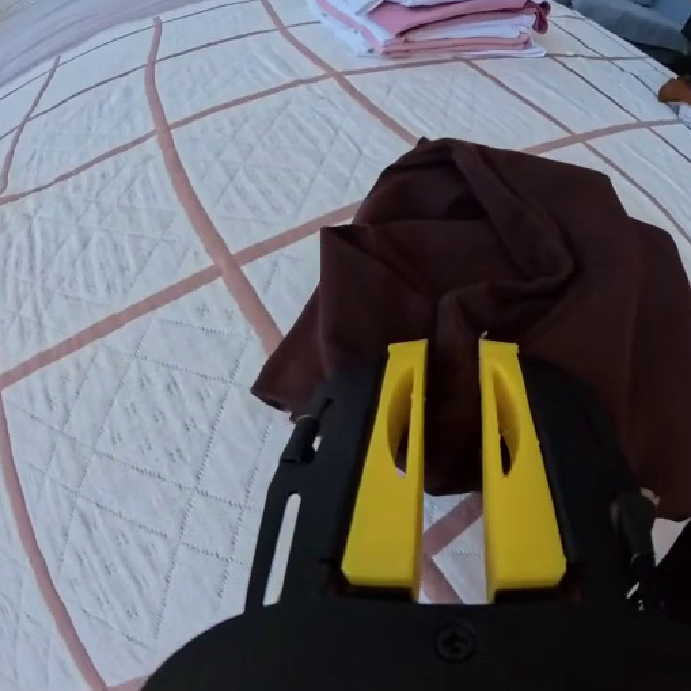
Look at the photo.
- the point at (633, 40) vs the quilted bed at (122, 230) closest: The quilted bed at (122, 230).
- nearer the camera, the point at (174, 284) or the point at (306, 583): The point at (306, 583).
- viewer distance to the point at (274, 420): 8 inches.
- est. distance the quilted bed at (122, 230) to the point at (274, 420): 8 inches.
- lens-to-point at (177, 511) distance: 7 inches.
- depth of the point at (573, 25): 23 inches.
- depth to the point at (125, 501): 7 inches.
